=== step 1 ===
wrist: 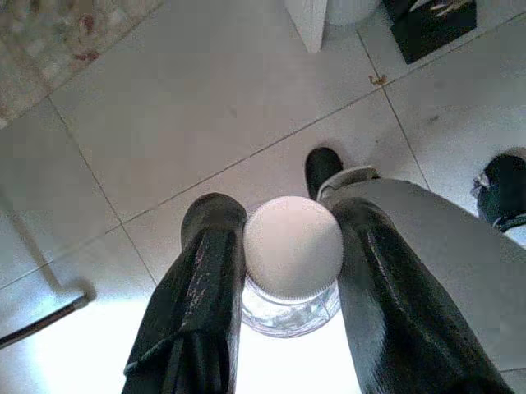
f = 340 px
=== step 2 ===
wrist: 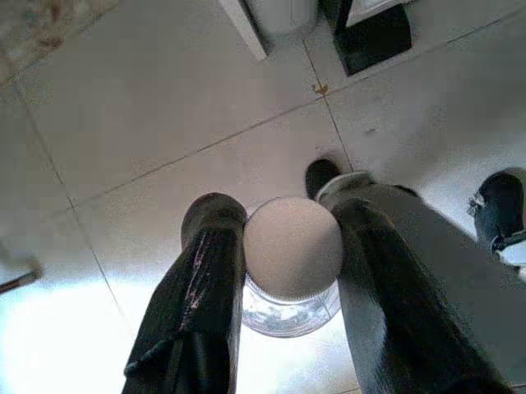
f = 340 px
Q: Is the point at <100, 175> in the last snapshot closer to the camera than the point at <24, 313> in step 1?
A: Yes.
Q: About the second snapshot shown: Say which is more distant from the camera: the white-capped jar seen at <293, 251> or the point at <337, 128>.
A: point at <337, 128>
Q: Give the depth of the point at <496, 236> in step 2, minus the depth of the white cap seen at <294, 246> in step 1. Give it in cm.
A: 48.8
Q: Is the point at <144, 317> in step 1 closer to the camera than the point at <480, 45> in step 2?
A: Yes.
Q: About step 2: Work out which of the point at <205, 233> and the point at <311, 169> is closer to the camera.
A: point at <205, 233>
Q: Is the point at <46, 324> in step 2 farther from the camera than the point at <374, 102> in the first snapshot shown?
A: Yes.
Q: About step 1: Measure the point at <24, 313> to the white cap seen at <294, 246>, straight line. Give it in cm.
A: 101.4
